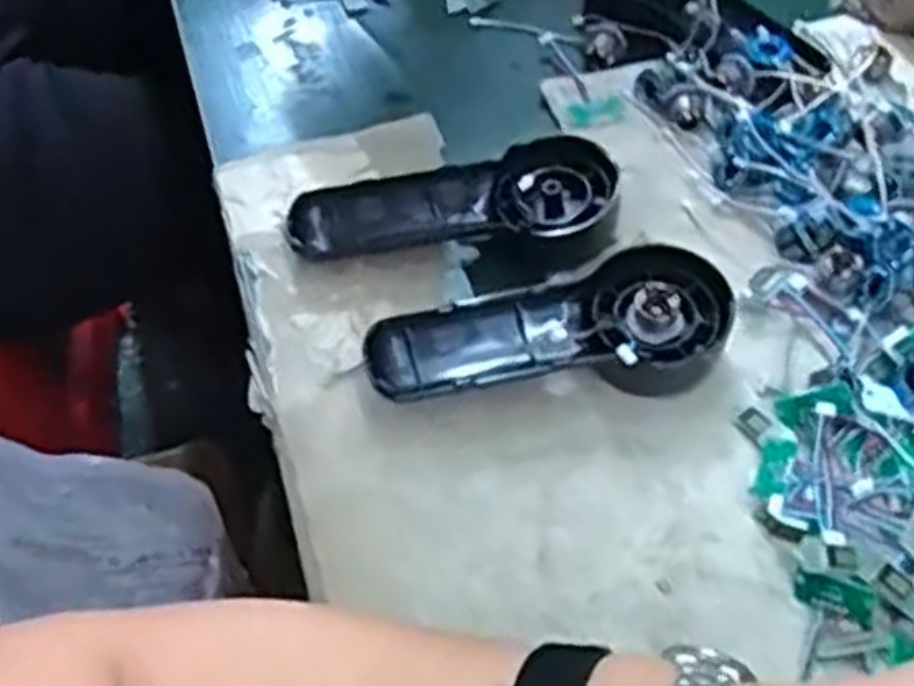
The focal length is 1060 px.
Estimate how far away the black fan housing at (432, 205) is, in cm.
48.7
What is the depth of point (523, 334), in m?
0.43
